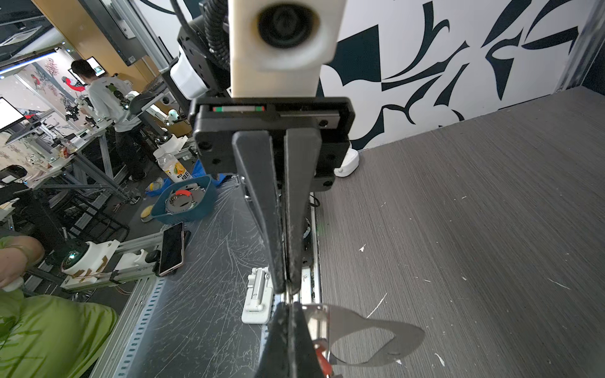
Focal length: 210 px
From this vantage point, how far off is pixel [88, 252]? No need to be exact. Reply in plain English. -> The depth is 73 cm.
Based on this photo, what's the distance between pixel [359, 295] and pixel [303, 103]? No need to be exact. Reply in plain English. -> Straight line: 40 cm.
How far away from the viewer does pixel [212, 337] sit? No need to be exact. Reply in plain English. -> About 46 cm.
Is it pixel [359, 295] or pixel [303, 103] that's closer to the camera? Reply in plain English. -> Pixel [303, 103] is closer to the camera.
